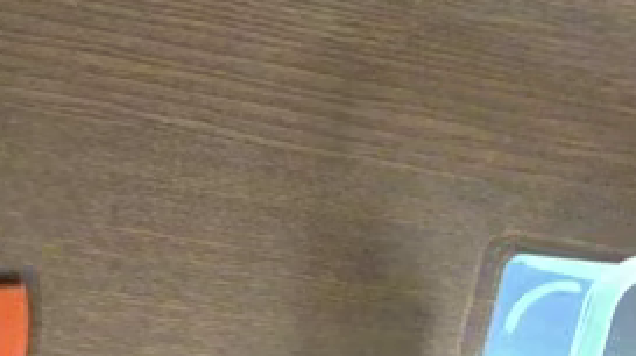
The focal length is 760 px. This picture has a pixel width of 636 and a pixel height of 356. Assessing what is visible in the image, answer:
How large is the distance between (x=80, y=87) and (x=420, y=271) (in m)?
0.168

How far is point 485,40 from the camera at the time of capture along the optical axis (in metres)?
0.342

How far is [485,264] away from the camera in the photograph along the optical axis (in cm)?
34.4

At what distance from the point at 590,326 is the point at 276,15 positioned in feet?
0.575

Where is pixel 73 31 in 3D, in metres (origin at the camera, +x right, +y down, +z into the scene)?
(-0.104, -0.062, 0.312)

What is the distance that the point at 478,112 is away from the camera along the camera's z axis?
342 mm

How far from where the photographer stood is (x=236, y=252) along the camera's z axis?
32.5 cm

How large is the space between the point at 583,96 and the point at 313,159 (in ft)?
0.406

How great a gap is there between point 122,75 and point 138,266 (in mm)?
82

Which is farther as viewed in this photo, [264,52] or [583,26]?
[583,26]

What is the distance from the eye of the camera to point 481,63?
0.342 m

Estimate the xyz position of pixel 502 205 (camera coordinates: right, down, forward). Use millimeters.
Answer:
(80, 13, 345)

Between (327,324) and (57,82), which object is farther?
(327,324)

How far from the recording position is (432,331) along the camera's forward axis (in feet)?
1.118

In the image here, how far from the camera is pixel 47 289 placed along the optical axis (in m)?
0.312

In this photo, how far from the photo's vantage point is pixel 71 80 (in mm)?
312

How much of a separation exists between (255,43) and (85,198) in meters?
0.099

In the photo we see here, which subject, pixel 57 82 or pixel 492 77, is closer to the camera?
pixel 57 82

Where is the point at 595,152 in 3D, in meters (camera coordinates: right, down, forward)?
(0.122, -0.011, 0.352)

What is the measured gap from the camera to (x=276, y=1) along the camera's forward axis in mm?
327

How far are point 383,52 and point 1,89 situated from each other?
164 millimetres
